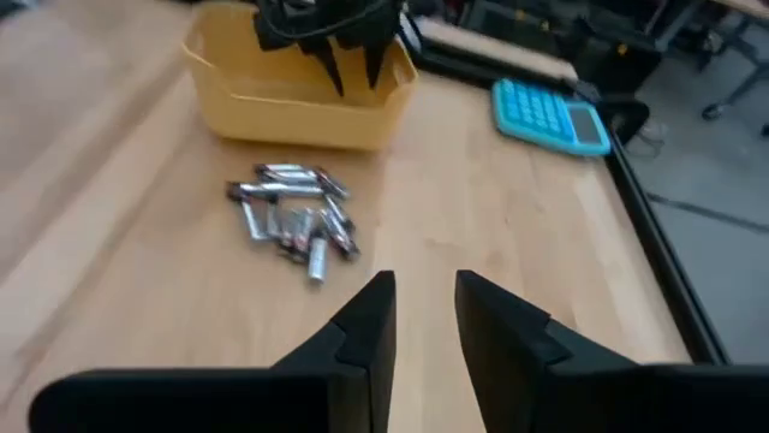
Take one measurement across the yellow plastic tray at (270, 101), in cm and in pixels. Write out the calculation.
Actual size ≈ 18.5 cm
Opposite edges: (186, 57), (400, 112)
Size in pixels = √((400 − 186)² + (112 − 57)²) = 221 px
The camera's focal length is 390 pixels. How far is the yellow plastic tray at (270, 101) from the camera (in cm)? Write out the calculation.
Distance = focal length × actual size ÷ size in pixels = 390 × 18.5 ÷ 221 = 32.6 cm
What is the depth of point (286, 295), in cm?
28.8
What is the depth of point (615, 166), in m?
0.509
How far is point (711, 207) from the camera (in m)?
2.225
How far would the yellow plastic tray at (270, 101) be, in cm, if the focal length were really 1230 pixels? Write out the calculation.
Distance = focal length × actual size ÷ size in pixels = 1230 × 18.5 ÷ 221 = 103.0 cm
